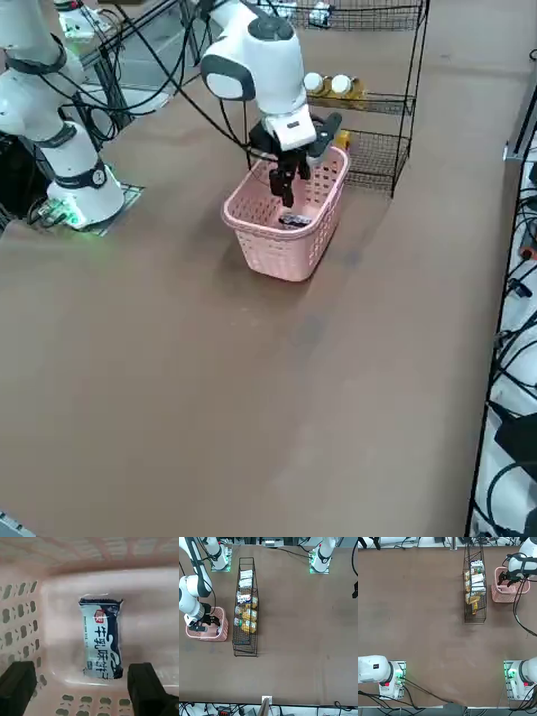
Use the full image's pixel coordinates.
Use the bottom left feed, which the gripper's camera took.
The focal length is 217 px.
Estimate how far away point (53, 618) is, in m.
0.262
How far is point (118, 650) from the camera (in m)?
0.241
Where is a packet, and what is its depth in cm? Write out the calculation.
Position in the image: (101, 638)
Opposite edges: (100, 677), (100, 598)
Apparent size = 677 - 598 = 79 px
True size: about 8.9 cm
Distance = focal length * true size / apparent size = 217 * 8.9 / 79 = 24.4 cm
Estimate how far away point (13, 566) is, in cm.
17.6
